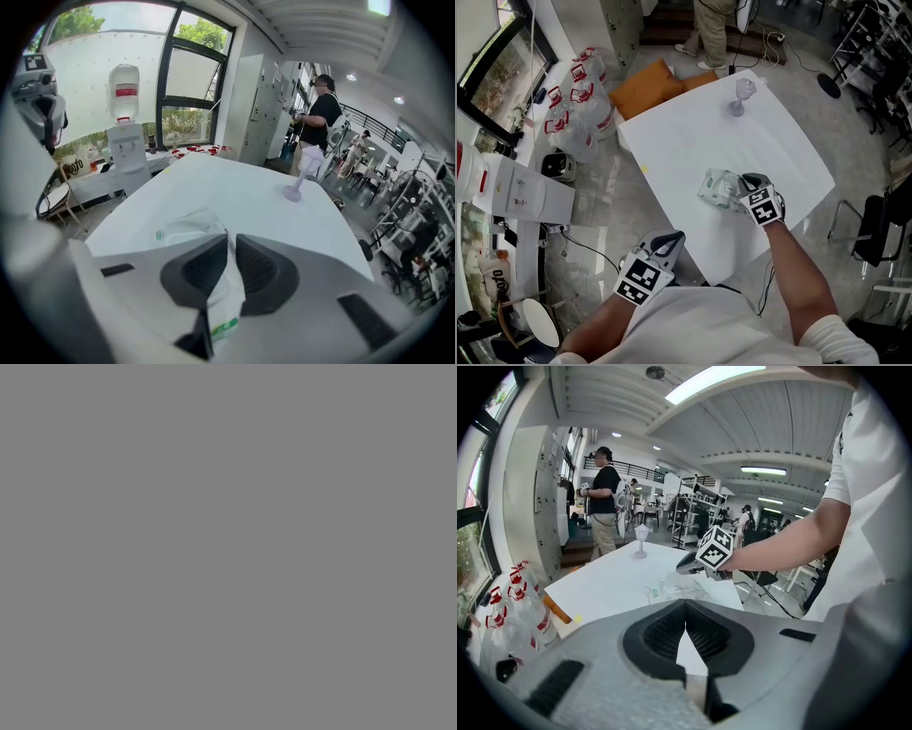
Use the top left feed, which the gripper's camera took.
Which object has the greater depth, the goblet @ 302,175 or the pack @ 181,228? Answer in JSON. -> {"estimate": "goblet"}
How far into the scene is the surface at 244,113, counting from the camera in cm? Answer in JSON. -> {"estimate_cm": 130.6}
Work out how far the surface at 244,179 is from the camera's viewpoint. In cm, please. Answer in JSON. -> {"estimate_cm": 39.6}
